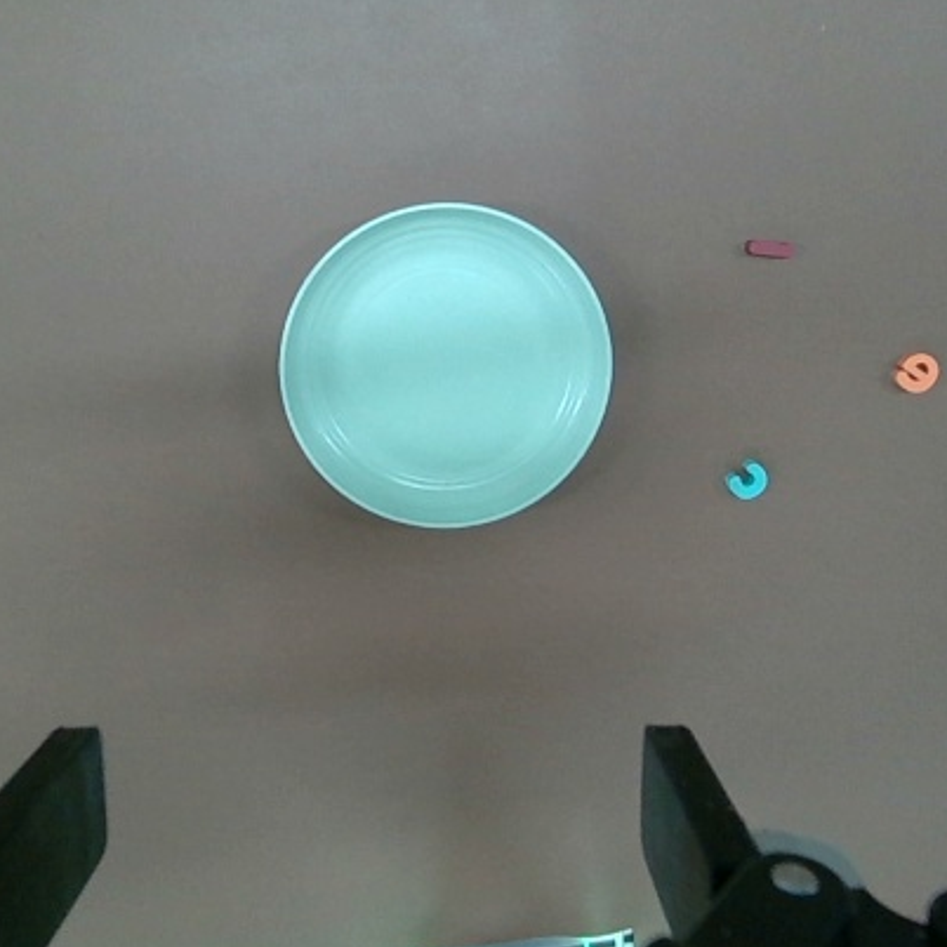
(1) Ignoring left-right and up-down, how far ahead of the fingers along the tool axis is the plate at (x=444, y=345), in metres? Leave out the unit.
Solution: 0.406
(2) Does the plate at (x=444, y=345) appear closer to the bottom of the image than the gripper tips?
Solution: no
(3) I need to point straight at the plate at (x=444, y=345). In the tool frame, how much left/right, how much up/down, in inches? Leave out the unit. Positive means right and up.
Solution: (0.6, 2.4)
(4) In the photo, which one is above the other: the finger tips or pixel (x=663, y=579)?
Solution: pixel (x=663, y=579)
